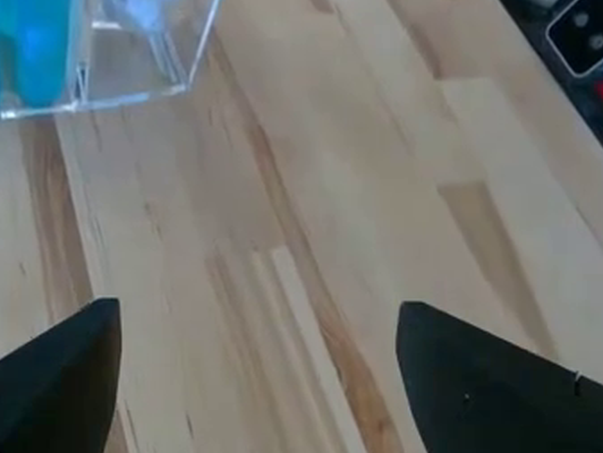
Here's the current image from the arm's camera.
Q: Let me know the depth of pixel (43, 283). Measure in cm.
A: 20.9 cm
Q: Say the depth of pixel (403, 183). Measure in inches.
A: 12.1 in
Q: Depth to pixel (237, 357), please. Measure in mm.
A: 224 mm
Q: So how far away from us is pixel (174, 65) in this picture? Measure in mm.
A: 289 mm
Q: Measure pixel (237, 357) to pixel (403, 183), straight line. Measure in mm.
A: 133 mm
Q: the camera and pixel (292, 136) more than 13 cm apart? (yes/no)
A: Yes
